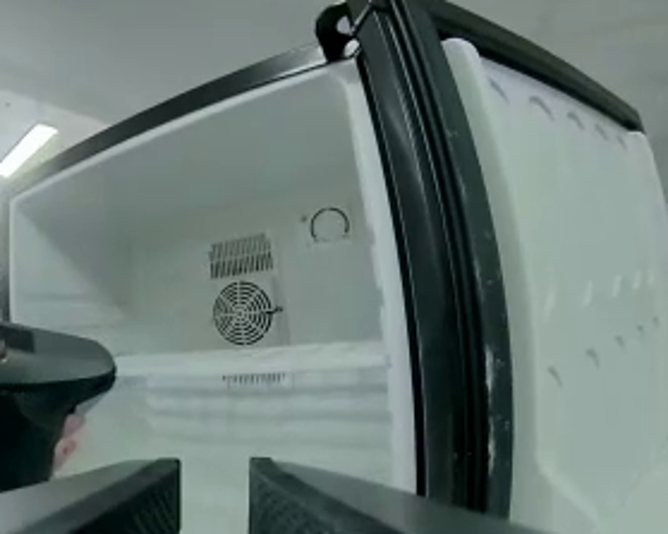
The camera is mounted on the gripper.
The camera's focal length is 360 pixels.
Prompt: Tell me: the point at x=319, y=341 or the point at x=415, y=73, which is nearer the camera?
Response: the point at x=415, y=73

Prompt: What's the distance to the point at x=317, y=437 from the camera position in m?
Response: about 0.405 meters

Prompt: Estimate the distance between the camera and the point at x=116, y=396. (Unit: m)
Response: about 0.390 meters

